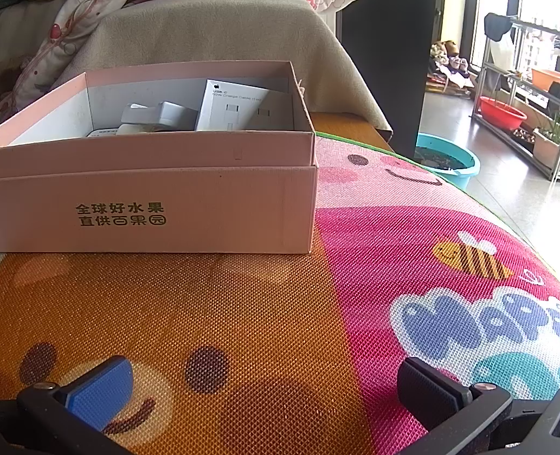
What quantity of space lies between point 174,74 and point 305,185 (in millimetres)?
192

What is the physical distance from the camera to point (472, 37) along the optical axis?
3.06 m

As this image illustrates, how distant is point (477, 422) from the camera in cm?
6.8

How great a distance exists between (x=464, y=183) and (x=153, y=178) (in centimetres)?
131.9

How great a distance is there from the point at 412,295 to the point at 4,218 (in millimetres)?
227

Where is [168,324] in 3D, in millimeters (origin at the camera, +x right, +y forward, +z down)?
(-49, 171, 42)

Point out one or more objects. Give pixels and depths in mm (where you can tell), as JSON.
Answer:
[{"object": "metal rack", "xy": [546, 79], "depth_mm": 1738}, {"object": "teal basin", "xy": [449, 163]}, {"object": "white carton", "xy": [237, 109], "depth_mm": 281}]

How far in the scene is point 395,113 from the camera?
1.03 meters

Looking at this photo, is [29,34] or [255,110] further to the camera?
[29,34]

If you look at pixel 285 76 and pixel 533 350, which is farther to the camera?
pixel 285 76

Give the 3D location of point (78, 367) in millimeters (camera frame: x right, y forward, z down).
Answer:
(-84, 146, 57)

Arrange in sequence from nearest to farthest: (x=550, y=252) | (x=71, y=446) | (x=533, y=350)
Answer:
(x=71, y=446), (x=533, y=350), (x=550, y=252)

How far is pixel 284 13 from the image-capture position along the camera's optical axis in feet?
1.30

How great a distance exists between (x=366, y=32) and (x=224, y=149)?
0.85m

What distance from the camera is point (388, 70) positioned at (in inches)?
37.57

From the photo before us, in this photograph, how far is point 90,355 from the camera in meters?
0.15

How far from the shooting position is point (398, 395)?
137 mm

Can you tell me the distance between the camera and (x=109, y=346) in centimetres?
15.7
